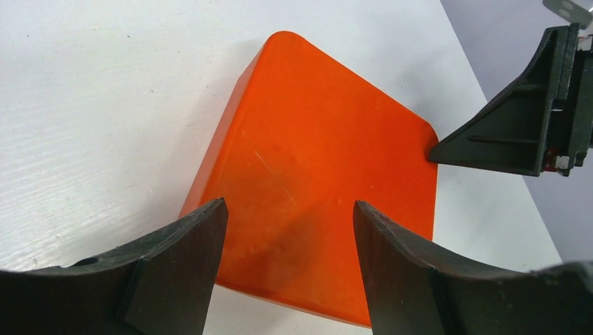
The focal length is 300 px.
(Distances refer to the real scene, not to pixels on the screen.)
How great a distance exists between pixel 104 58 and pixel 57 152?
2.97 inches

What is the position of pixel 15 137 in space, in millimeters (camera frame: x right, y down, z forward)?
(-171, -20, 180)

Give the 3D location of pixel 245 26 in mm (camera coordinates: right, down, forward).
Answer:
(-53, -139, 289)

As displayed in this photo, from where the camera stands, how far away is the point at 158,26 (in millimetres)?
243

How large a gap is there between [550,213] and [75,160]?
2.286 feet

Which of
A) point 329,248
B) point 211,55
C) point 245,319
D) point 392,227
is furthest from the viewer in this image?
point 211,55

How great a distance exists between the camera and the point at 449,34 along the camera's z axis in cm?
50.9

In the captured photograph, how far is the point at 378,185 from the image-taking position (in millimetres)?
238

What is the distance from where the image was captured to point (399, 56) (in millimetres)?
412

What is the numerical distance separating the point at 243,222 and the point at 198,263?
0.071 metres

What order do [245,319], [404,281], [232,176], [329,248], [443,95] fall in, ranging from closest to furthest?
[404,281], [232,176], [329,248], [245,319], [443,95]

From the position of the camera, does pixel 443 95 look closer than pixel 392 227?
No

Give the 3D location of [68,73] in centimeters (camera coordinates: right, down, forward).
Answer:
(-15.7, -6.6, 20.2)

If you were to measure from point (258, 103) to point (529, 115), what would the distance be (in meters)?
0.197

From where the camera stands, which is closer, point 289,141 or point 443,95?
point 289,141

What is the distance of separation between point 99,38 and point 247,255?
0.628 feet

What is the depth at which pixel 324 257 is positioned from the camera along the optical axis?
0.650 ft

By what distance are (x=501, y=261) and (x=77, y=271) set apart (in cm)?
50.1

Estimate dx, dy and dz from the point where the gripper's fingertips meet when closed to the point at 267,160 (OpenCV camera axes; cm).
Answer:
(-1.7, -2.3, 4.6)

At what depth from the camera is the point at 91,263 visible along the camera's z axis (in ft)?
0.237

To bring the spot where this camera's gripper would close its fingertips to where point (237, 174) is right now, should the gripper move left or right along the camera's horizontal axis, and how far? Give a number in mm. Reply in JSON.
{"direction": "left", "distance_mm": 33}

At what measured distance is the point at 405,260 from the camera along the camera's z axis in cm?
7.6

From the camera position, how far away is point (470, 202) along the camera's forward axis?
419 mm

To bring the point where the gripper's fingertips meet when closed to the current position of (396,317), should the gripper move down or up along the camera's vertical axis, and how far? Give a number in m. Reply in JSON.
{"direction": "down", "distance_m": 0.023}

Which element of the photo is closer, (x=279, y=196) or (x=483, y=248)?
(x=279, y=196)

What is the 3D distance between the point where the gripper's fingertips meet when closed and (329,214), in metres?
0.066

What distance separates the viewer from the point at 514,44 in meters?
0.490
